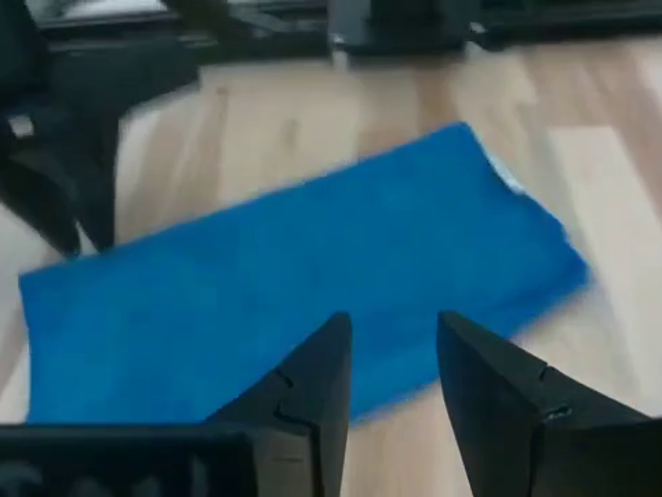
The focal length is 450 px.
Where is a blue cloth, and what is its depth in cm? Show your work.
Pixel: (402, 239)
Opposite edges: (30, 402), (553, 218)
Size in the image = √((553 − 30)² + (402 − 218)²) = 554 px
Real size ≈ 29.9 cm
Depth = focal length × real size / size in the image = 450 × 29.9 / 554 = 24.3 cm
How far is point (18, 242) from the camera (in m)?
0.293
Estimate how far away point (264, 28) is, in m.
0.393
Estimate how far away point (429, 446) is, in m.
0.198
